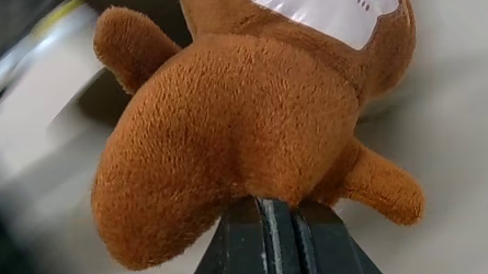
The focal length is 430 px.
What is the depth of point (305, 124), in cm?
9.9
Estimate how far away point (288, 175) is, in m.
0.094
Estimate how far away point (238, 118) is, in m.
0.098
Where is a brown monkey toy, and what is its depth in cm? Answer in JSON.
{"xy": [298, 13], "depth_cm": 11.8}
